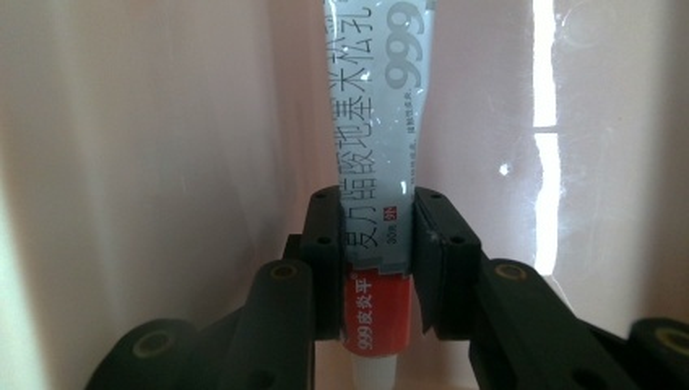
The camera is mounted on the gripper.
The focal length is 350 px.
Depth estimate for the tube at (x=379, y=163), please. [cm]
8.7 cm
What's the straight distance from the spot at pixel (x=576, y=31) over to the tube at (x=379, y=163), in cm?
10.7 cm
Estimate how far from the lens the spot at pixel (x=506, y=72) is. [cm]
14.1 cm
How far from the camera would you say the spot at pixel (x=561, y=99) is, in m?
0.138 m
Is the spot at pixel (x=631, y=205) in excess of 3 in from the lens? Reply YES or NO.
YES
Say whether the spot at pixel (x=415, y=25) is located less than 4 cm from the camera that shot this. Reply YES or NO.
NO
